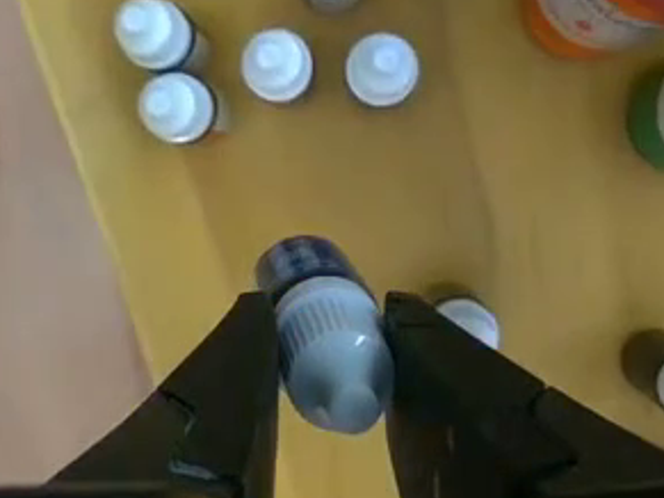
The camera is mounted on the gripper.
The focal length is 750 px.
the white cap at 379,60_width: 1.7 centimetres
distance camera to the white cap at 379,60: 17.6 centimetres
